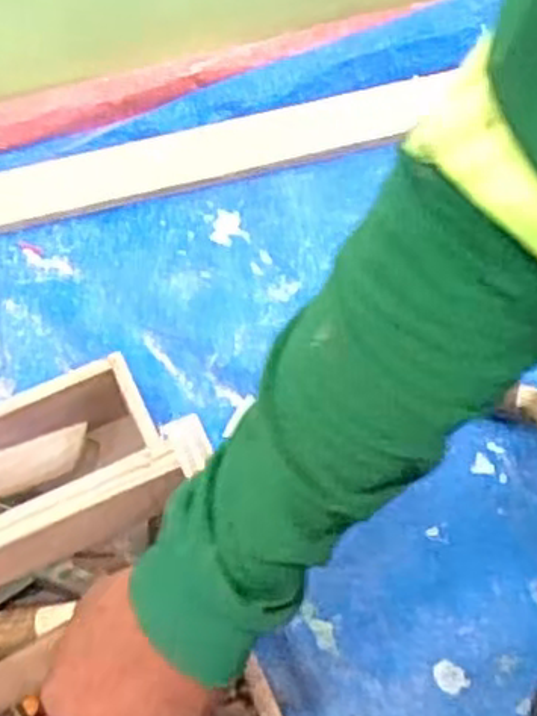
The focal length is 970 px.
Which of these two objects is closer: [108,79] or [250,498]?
[250,498]

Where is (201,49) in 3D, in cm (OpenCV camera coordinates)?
(-6.1, -28.5, 87.0)

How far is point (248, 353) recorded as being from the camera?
761 mm

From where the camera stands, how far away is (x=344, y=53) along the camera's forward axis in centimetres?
85.7

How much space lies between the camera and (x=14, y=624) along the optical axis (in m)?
0.619

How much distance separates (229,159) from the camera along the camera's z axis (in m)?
0.837

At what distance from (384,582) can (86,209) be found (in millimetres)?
387

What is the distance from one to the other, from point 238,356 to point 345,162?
0.675 ft

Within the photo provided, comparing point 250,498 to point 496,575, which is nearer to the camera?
point 250,498

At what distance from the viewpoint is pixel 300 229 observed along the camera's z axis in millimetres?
812

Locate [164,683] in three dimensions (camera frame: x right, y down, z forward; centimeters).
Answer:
(-5.0, 15.2, 47.7)

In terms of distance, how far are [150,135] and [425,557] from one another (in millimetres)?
419

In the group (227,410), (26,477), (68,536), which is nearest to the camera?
(68,536)

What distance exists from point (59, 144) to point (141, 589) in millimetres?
507

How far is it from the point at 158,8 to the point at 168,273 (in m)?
0.240

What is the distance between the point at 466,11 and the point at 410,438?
1.892 feet

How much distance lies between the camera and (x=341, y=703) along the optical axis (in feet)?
2.156

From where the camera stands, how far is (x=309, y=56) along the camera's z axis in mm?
859

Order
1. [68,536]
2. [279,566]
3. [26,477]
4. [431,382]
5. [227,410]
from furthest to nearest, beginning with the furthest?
[227,410] > [26,477] > [68,536] > [279,566] > [431,382]

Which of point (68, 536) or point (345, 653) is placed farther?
point (345, 653)

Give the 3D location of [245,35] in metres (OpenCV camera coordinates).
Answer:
(-0.021, -0.301, 0.881)

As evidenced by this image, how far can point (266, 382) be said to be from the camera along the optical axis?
0.434 meters

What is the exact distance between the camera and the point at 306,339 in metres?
0.415
